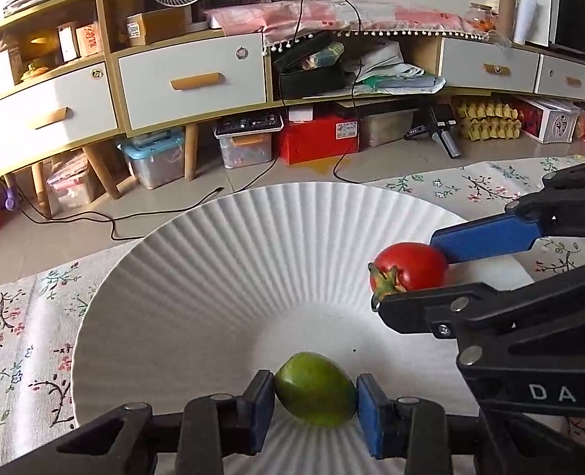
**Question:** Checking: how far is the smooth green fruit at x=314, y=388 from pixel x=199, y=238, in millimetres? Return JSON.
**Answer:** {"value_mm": 110}

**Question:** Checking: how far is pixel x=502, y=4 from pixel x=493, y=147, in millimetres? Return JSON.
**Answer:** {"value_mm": 548}

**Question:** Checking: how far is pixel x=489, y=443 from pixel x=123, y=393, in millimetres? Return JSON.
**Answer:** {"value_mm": 129}

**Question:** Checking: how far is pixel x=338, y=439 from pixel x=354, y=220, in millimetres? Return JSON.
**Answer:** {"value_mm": 125}

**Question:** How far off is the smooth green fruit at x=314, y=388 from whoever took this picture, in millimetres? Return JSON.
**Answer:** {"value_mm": 135}

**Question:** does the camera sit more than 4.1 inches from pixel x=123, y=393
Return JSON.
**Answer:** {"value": true}

